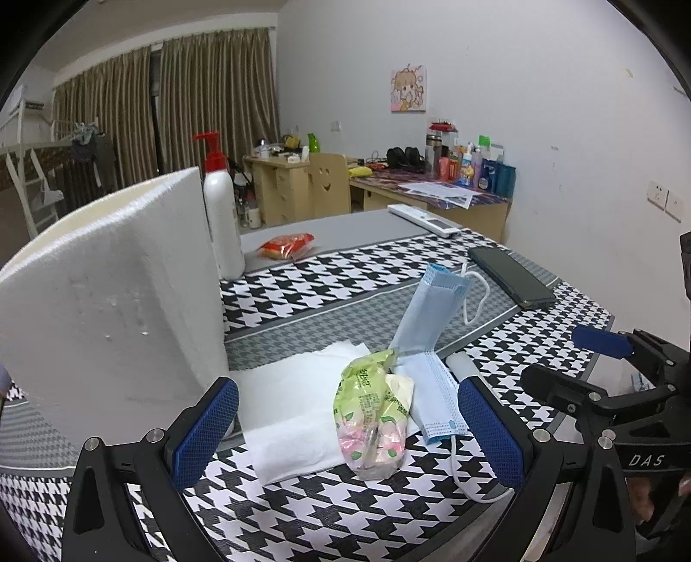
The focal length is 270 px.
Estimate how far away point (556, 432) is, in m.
0.151
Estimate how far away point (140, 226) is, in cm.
7.6
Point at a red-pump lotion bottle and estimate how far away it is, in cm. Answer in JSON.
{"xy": [221, 208], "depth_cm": 28.4}
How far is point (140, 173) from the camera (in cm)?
237.5
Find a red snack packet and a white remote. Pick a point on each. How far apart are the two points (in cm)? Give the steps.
Red snack packet: at (287, 247), depth ≈ 37.7 cm
White remote: at (426, 218), depth ≈ 50.6 cm
Offset across the image ≈ 26.2 cm
Depth offset = 50.6 − 37.7 = 12.9 cm
Straight-line distance = √(offset across the image² + depth offset²) = √(26.2² + 12.9²) = 29.2 cm
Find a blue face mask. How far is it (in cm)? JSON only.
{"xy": [426, 342], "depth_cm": 22.3}
